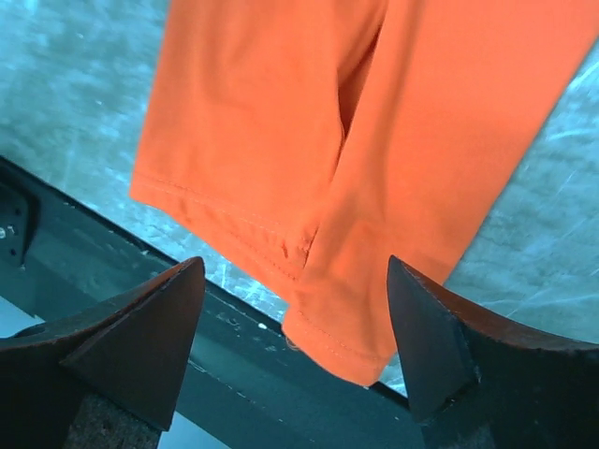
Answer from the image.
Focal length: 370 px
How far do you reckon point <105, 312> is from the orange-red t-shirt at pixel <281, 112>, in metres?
0.154 m
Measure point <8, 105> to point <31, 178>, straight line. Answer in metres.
0.058 m
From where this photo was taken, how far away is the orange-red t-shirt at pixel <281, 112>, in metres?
0.212 m
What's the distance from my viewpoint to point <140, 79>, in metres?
0.239 m
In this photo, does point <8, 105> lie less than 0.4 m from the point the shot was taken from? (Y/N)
Y
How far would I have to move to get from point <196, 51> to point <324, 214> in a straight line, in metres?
0.126 m
